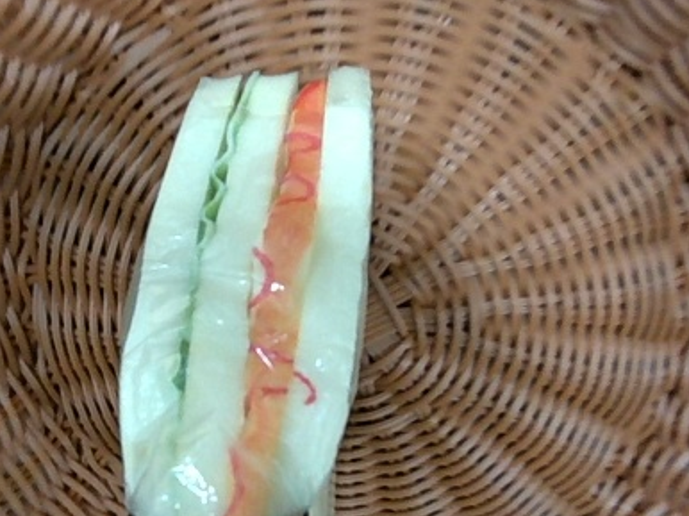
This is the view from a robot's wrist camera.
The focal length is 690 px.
Input: Tell me the distance between the camera and the basket seen at <597, 297>. Reply in plain English.
Output: Depth: 8.6in.
Input: depth from camera for the spot at pixel <534, 202>
Reply in plain English.
Output: 8.5in from the camera.
Input: Tell me how far into the scene the spot at pixel <456, 165> sits, measured from the camera. Reply in plain English.
Output: 8.5in or so.
Input: From this vantage point, how far off is the sandwich seen at <259, 313>? Reply in plain English.
Output: Roughly 5.6in.
Input: The spot at pixel <225, 247> or the spot at pixel <516, 15>, farther from camera? Reply in plain English.
Output: That's the spot at pixel <516, 15>.
Input: please estimate depth for the spot at pixel <118, 457>
Reply in plain English.
Output: I'd say 9.4in.
